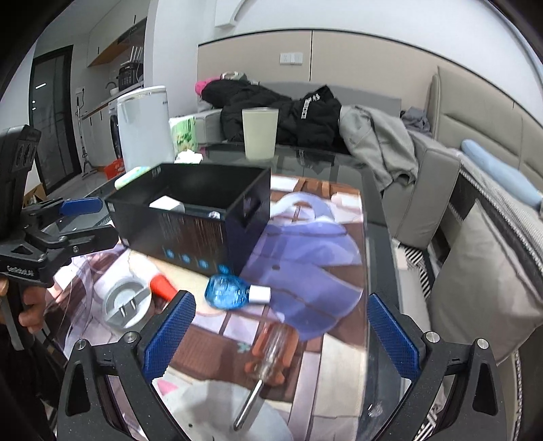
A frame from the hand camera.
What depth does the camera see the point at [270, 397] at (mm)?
It's 110 mm away.
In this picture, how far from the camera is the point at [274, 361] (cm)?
Its depth is about 11.3 cm.
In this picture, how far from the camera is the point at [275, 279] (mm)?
I'd say 199 mm.
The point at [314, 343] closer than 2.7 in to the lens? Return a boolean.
false
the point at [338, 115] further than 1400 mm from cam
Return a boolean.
false
